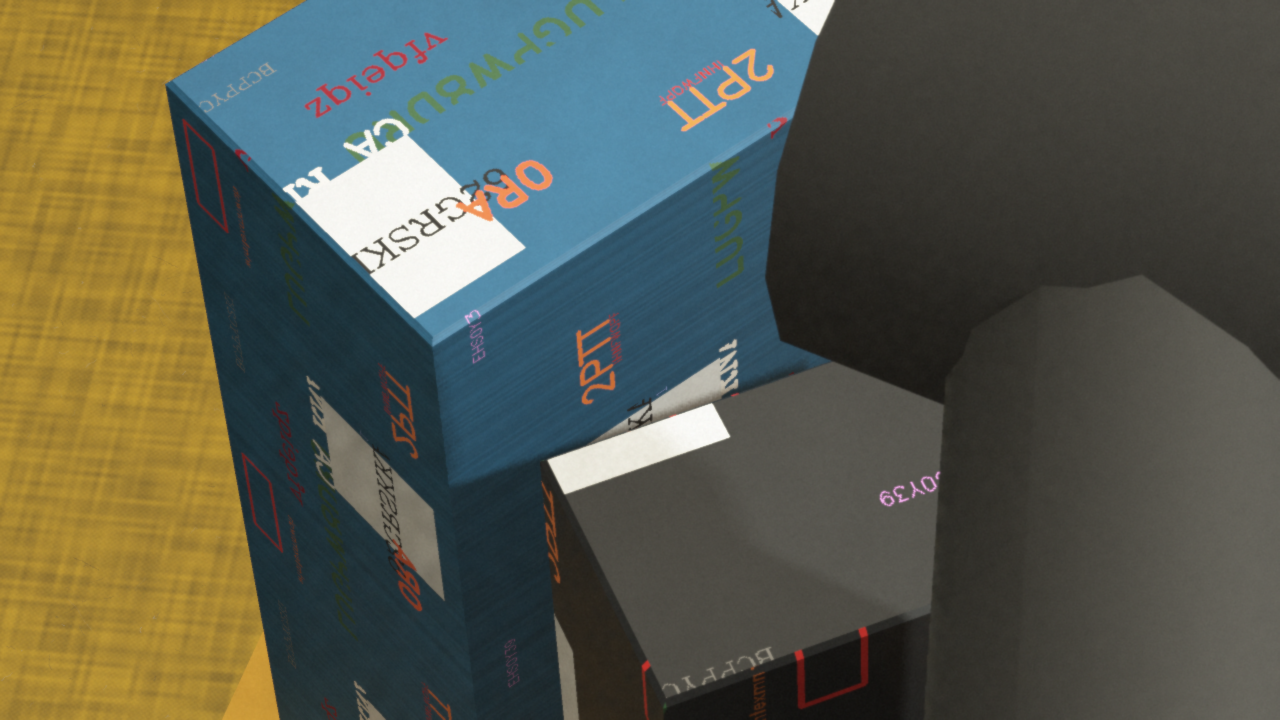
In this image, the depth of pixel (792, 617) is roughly 567 mm.
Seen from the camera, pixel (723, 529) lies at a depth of 576 mm.
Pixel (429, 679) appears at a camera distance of 681 mm.
